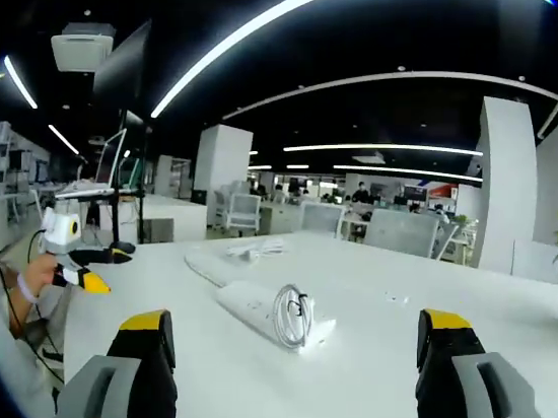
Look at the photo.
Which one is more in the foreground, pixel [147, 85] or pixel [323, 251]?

Should be pixel [323, 251].

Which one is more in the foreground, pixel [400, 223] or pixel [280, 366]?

Should be pixel [280, 366].

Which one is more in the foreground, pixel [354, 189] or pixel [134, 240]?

Should be pixel [134, 240].

